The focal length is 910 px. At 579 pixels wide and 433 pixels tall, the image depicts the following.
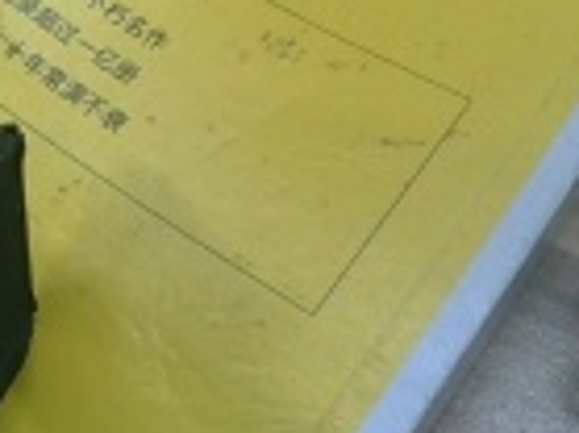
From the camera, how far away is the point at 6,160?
0.082 meters

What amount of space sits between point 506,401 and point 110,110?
0.056 metres

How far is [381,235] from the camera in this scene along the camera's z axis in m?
0.093

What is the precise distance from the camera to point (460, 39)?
102 mm

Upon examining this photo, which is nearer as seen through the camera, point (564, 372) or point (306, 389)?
point (306, 389)

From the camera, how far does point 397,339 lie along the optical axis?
8.9 cm

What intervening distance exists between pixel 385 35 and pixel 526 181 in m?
0.023

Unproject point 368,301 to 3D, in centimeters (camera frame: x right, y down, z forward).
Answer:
(0.8, 0.8, 9.0)

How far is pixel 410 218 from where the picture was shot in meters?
0.093

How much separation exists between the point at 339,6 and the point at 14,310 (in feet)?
0.167

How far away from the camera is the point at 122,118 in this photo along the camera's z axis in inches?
3.94

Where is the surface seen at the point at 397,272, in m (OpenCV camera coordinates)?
(0.011, 0.005, 0.091)

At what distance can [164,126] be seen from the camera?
100mm

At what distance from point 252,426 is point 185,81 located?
0.039 m

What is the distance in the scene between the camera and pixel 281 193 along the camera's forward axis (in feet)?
0.314

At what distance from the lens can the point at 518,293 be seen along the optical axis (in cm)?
11.2

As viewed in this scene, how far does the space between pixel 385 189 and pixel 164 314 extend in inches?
1.03

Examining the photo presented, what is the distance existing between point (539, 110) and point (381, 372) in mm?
33

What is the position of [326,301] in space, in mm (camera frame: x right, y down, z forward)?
(4, 8, 91)
